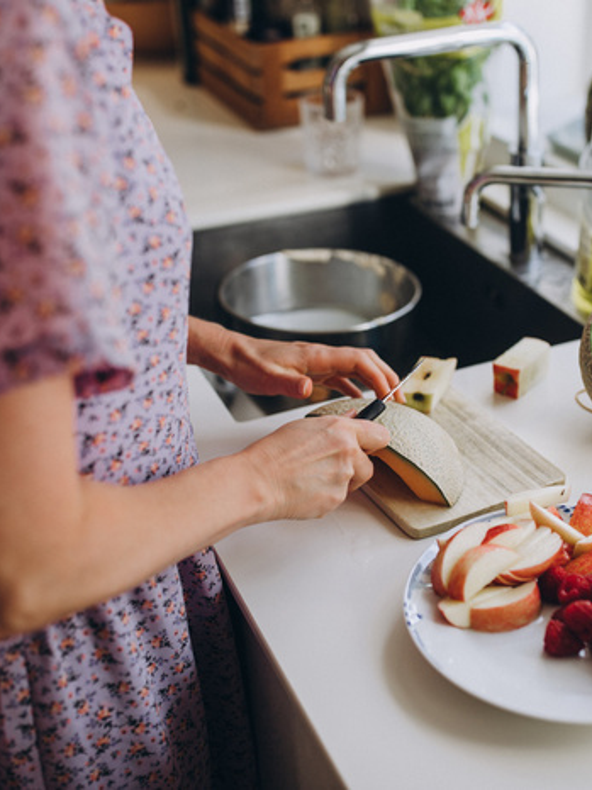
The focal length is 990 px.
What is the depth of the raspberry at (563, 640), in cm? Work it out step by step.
Edges: (557, 618), (557, 658)
Actual span ≈ 3.3 cm
Apparent span = 658 - 618 = 40 px
Depth = focal length · actual span / apparent span = 990 · 3.3 / 40 = 81.7 cm
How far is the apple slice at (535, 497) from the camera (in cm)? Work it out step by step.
Edges: (505, 508), (569, 495)
Actual span ≈ 6.4 cm
Apparent span = √((569 - 505)² + (508 - 495)²) = 65 px
Depth = focal length · actual span / apparent span = 990 · 6.4 / 65 = 97.5 cm
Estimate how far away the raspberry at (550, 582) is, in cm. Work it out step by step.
Edges: (557, 565), (547, 604)
Actual span ≈ 3.5 cm
Apparent span = √((557 - 547)² + (604 - 565)²) = 40 px
Depth = focal length · actual span / apparent span = 990 · 3.5 / 40 = 86.6 cm
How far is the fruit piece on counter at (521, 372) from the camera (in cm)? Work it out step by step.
Edges: (494, 392), (547, 342)
Actual span ≈ 8.8 cm
Apparent span = √((547 - 494)² + (392 - 342)²) = 73 px
Depth = focal length · actual span / apparent span = 990 · 8.8 / 73 = 119.3 cm
